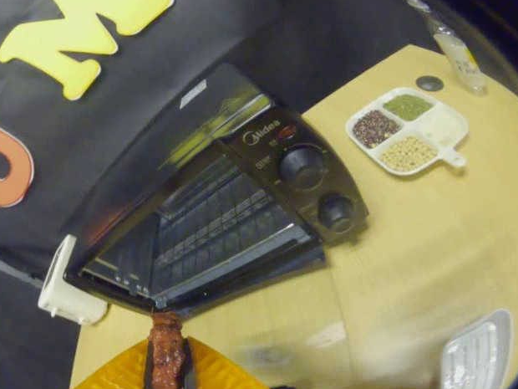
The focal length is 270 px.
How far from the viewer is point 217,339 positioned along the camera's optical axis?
300 millimetres

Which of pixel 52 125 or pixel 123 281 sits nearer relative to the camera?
pixel 123 281

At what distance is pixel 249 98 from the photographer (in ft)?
0.688

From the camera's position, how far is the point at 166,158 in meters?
0.245

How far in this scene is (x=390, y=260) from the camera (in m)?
0.260

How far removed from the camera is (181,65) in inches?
19.64

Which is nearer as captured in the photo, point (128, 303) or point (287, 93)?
point (128, 303)

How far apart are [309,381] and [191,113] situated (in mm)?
350

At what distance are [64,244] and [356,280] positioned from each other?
63.5cm

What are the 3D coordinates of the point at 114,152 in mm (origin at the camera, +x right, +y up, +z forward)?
(-324, 123, 557)

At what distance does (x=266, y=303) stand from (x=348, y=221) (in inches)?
6.09

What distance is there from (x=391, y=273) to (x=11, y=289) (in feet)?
3.138

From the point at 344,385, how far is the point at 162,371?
20.1cm

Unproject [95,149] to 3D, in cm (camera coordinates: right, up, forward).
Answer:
(-37.0, 13.4, 54.0)

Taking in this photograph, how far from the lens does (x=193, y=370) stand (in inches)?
3.46

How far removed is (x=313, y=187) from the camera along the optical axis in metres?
0.226

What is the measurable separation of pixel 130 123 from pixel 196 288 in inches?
17.23

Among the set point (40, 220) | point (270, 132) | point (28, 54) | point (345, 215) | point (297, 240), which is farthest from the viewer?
point (40, 220)

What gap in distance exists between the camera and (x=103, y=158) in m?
0.555

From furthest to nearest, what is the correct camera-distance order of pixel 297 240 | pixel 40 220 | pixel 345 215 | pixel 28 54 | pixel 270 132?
1. pixel 40 220
2. pixel 28 54
3. pixel 297 240
4. pixel 345 215
5. pixel 270 132

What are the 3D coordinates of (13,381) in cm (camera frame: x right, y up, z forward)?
(-61.6, -57.7, 30.8)

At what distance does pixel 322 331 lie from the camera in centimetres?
24.3
